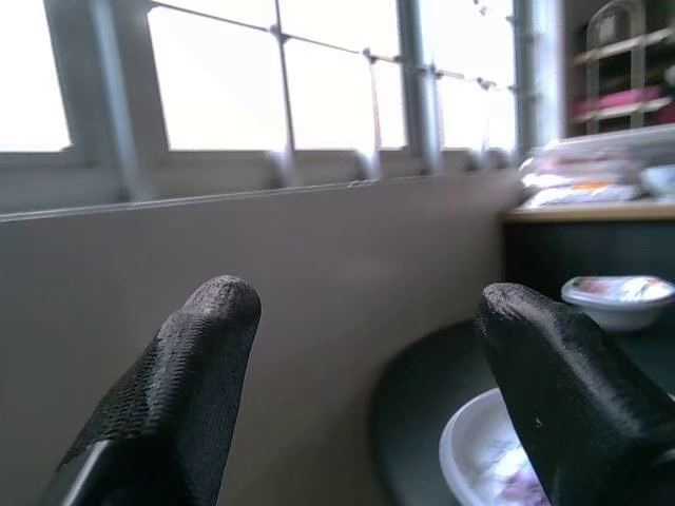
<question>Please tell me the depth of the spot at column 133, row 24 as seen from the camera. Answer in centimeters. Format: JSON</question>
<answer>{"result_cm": 44.4}</answer>
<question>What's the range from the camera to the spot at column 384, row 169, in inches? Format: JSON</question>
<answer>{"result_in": 30.7}</answer>
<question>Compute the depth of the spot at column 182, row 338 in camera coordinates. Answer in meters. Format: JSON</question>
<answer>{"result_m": 0.071}</answer>
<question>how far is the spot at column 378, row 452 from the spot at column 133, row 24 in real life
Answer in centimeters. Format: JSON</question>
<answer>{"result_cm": 48.8}</answer>
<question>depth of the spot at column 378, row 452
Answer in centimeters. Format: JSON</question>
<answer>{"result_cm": 38.5}</answer>
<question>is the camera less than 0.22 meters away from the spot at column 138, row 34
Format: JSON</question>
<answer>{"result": false}</answer>
